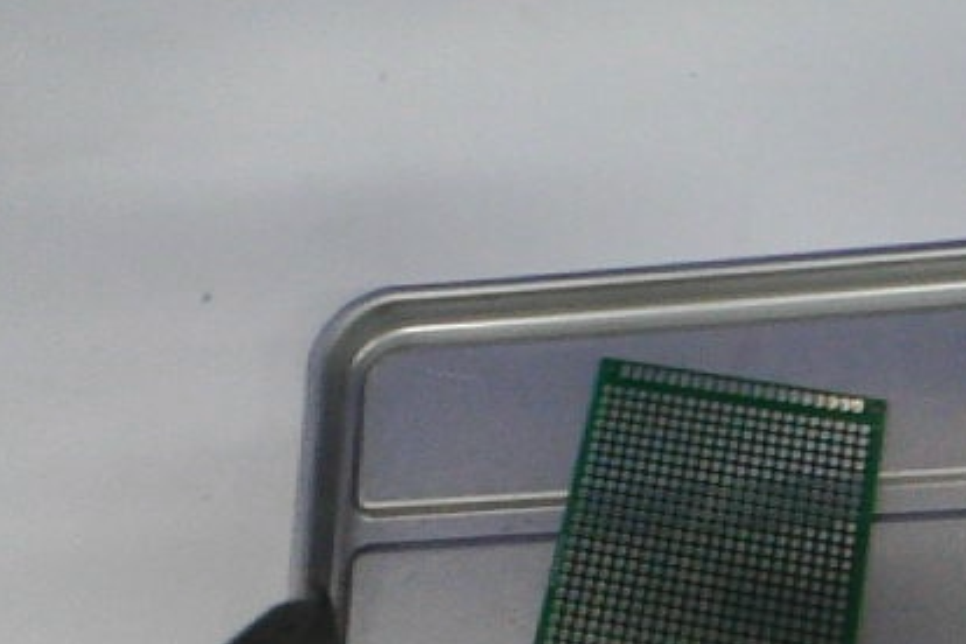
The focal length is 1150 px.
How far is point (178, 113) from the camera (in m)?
0.288
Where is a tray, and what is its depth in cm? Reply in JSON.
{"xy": [386, 351], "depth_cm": 25.2}
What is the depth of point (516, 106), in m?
0.278
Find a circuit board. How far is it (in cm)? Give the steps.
Position in the image: (710, 582)
Edges: (554, 552), (859, 610)
Apparent size = √((859 − 554)² + (610 − 552)²) = 310 px
Actual size ≈ 6.1 cm
Depth = focal length × actual size / apparent size = 1150 × 6.1 / 310 = 22.6 cm
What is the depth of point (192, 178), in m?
0.279
